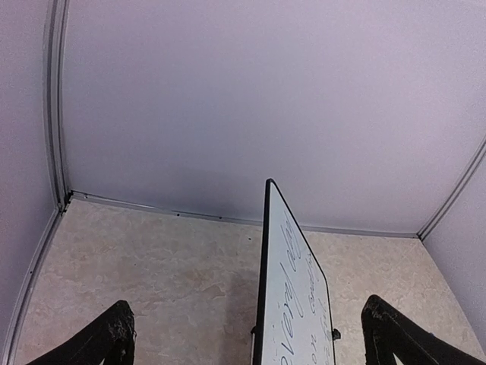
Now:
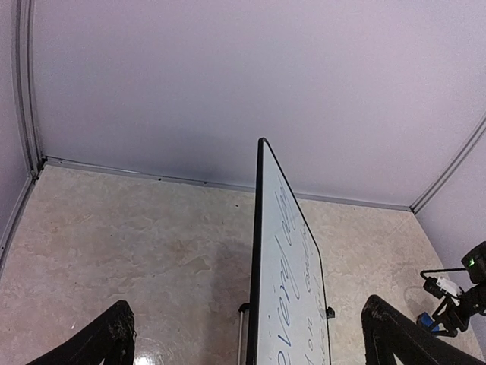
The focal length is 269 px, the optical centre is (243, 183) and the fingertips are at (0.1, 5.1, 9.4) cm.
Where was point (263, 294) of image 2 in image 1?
[268, 308]
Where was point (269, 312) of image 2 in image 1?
[273, 322]
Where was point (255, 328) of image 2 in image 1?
[261, 333]
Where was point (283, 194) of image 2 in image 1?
[289, 227]
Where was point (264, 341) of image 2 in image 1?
[269, 345]
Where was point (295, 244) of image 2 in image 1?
[300, 271]
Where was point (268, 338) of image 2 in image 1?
[272, 343]
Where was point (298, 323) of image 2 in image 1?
[301, 337]
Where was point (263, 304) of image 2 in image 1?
[268, 316]
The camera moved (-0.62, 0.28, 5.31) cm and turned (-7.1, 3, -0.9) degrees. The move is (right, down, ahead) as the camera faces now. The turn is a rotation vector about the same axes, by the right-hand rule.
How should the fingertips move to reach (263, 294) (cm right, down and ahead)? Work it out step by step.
In image 1: (268, 308)
Lens distortion: too large to triangulate
Depth ≈ 18.7 cm
Right of the camera ≈ 1.4 cm
Down from the camera ≈ 8.2 cm
From the fingertips = (right, down, depth) − fingertips = (1.4, 8.2, 18.7) − (0.1, 5.1, 9.4) = (1.3, 3.1, 9.3) cm
Between the fingers? no
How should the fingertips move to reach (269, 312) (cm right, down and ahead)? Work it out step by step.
In image 1: (273, 322)
Lens distortion: too large to triangulate
Depth ≈ 18.8 cm
Right of the camera ≈ 1.9 cm
Down from the camera ≈ 9.8 cm
From the fingertips = (right, down, depth) − fingertips = (1.9, 9.8, 18.8) − (0.1, 5.1, 9.4) = (1.8, 4.7, 9.4) cm
Between the fingers? no
